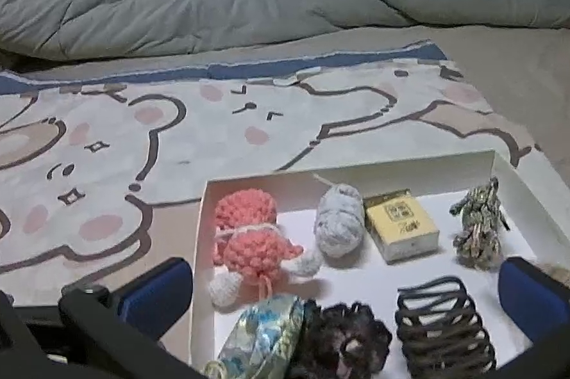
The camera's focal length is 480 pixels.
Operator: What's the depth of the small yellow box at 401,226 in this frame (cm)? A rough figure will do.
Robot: 44 cm
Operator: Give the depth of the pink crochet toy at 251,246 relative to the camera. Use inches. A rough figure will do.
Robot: 15 in
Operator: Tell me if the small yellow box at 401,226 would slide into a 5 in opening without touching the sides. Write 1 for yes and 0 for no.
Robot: 1
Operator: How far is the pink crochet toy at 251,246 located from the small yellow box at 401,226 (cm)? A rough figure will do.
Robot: 14 cm
